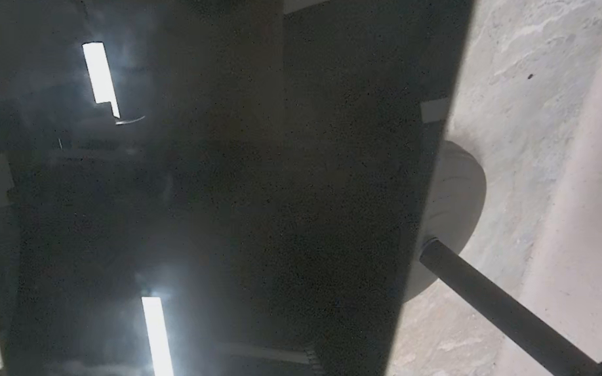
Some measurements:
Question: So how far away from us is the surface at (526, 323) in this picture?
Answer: Looks like 0.250m.

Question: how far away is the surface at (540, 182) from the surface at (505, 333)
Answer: That's roughly 0.160m.

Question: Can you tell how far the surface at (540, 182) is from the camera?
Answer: It's about 0.379m away.

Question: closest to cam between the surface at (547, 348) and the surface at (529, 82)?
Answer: The nearer one is the surface at (547, 348).

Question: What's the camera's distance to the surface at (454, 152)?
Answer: Somewhere near 0.275m.

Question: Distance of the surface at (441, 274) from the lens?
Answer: About 0.287m from the camera.

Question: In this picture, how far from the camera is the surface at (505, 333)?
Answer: 0.257m or so.

